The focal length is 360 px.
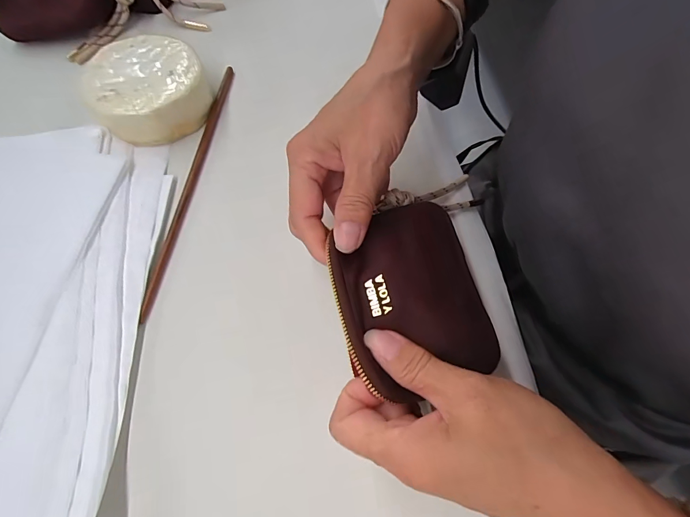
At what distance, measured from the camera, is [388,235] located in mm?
209

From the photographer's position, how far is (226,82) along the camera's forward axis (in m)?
0.336

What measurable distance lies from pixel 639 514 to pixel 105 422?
26.5 centimetres

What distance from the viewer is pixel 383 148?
19.6 cm

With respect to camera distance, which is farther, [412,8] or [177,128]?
[177,128]

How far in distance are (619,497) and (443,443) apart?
63 mm

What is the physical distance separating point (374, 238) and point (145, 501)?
214 millimetres

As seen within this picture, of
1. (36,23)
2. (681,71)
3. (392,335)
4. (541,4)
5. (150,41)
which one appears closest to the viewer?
(681,71)

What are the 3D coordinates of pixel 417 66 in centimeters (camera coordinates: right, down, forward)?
(4.3, -11.3, 21.3)

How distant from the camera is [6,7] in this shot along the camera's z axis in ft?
1.129

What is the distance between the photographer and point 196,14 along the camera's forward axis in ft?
1.263

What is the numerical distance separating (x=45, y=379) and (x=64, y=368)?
0.039 ft

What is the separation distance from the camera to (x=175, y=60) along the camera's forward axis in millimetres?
299

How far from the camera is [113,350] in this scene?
236mm

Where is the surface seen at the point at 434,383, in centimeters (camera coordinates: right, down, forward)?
(4.1, 5.7, 16.5)

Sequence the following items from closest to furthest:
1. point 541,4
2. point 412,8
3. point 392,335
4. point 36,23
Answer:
point 392,335 < point 412,8 < point 541,4 < point 36,23

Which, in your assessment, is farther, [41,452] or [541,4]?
[541,4]

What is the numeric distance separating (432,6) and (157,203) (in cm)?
23.9

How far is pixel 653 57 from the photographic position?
0.419ft

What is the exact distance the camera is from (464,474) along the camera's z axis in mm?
147

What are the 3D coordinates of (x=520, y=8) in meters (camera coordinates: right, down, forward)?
(0.138, -0.196, 0.283)

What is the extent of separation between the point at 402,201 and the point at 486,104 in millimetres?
320

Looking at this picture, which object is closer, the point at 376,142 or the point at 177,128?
the point at 376,142
